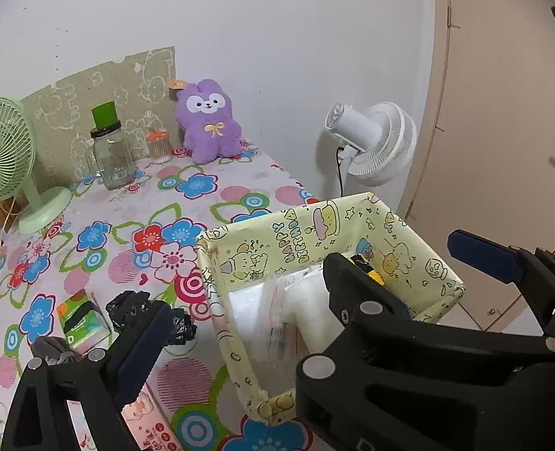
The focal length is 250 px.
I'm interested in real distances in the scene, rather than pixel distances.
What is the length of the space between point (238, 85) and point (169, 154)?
0.27 meters

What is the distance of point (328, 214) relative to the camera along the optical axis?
0.25 m

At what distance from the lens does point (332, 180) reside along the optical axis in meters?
0.99

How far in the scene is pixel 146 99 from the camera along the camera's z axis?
50.4cm

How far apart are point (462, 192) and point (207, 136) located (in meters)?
1.05

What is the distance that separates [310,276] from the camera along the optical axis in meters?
0.22

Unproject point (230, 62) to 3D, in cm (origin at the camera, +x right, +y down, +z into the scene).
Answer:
(-11.8, -43.2, 55.0)

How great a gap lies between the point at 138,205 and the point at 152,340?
400 mm

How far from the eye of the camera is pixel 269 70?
1.999 feet

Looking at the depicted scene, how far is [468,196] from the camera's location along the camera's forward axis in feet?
2.80

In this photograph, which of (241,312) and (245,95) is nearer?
(241,312)

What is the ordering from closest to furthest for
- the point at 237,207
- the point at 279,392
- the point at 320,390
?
the point at 320,390 → the point at 279,392 → the point at 237,207

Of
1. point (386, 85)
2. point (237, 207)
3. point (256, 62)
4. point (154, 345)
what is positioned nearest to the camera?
point (154, 345)

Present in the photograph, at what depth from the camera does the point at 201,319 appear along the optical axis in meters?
0.25

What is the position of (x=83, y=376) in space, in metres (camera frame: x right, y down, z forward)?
(-0.062, 0.048, 0.051)

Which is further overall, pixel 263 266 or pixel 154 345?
pixel 263 266

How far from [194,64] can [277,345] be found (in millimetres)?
633

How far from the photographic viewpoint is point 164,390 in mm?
183

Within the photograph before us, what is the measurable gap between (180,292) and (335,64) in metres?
0.79

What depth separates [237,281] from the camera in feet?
0.83

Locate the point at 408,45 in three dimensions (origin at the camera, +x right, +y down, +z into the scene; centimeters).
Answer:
(54.8, -74.7, 72.1)

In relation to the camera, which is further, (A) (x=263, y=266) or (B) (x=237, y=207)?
(B) (x=237, y=207)

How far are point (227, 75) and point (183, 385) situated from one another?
0.67m
